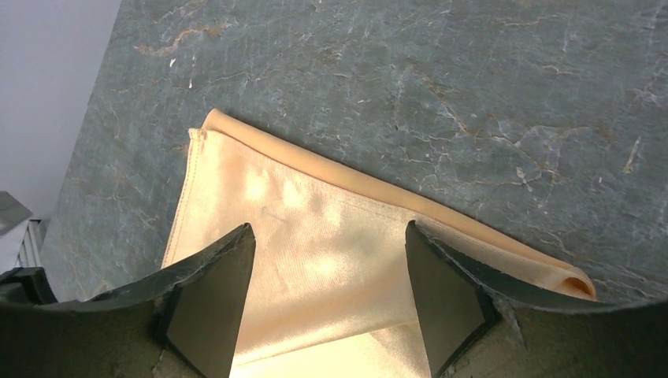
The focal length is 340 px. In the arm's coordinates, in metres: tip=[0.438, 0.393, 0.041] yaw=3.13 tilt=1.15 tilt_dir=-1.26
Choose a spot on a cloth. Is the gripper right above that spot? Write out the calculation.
Cloth: pixel (330, 326)
Where the gripper would land: (362, 230)
Error right in the image: about -0.022 m
Error up in the image: about -0.049 m
Image right, in the arm's axes = (cos(yaw), sin(yaw)) = (cos(3.13), sin(3.13)) = (-1.000, 0.012)
Image up, in the arm's axes = (-sin(yaw), cos(yaw)) = (-0.012, -1.000)
Move = error right * image right + error up * image up = -0.022 * (-1.000, 0.012) + (-0.049) * (-0.012, -1.000) = (0.023, 0.049) m
Target = tip + move = (0.438, 0.393) + (0.023, 0.049) = (0.461, 0.442) m
Distance to move = sqrt(0.023^2 + 0.049^2) = 0.054 m
Lined up (within 0.02 m)? 0.054 >= 0.02, so no
